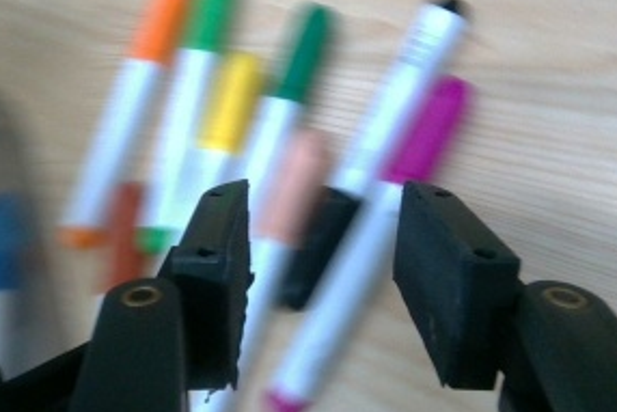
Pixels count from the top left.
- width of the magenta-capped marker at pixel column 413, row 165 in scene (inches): 0.5
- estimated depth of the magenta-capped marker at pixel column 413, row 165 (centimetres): 16.5
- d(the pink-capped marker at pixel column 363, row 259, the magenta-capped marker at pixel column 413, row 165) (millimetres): 38
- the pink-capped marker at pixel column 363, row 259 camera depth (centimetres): 16.2
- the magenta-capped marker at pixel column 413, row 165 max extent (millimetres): 43
